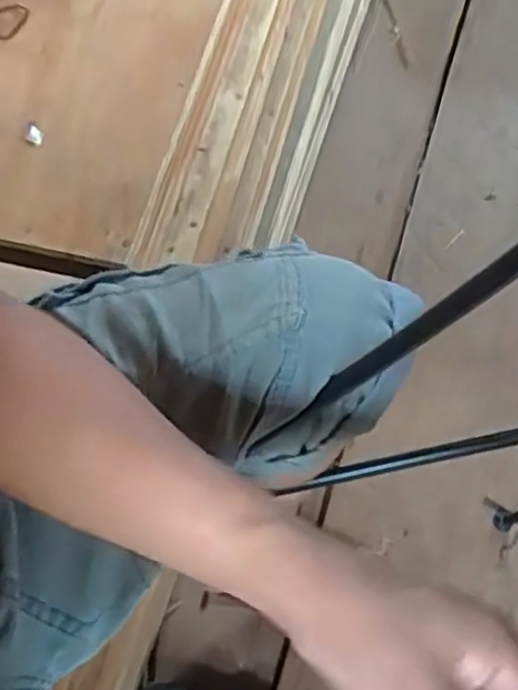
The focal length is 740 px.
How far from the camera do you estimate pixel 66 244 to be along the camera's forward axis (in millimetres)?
666

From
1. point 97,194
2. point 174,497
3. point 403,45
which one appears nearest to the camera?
point 174,497

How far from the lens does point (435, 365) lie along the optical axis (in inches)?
38.45

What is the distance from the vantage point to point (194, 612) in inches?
32.54

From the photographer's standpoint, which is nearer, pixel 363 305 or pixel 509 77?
pixel 363 305

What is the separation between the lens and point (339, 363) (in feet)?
1.36

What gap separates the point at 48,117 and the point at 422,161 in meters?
0.55

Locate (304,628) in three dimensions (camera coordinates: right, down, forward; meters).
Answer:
(0.018, 0.112, 0.279)

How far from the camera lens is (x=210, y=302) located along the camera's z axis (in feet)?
1.38

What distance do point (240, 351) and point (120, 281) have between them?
9.2 cm

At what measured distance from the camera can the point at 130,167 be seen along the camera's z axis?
27.63 inches

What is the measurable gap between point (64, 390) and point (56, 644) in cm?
19.9

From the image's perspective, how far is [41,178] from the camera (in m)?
0.71

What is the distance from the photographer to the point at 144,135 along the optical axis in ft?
2.35

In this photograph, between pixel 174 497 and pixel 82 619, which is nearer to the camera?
pixel 174 497

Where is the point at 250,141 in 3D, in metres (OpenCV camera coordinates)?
(-0.007, -0.222, 0.852)

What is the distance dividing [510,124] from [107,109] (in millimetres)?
629

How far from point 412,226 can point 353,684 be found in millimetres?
883

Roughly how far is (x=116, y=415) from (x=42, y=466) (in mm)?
45

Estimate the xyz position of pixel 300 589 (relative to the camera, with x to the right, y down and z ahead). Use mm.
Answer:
(16, 96, 280)

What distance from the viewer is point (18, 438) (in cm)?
35.2

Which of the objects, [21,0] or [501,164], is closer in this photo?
[21,0]

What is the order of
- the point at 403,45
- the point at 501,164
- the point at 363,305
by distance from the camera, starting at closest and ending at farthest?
1. the point at 363,305
2. the point at 501,164
3. the point at 403,45
